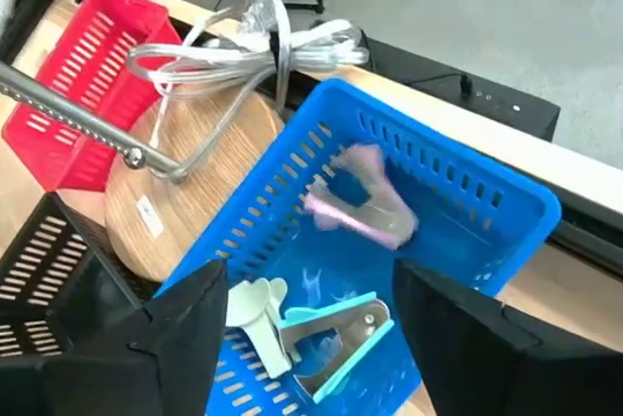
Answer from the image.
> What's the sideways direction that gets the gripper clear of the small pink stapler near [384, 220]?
left
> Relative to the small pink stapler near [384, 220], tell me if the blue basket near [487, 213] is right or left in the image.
right
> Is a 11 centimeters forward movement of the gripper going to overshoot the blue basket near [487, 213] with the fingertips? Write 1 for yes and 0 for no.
1
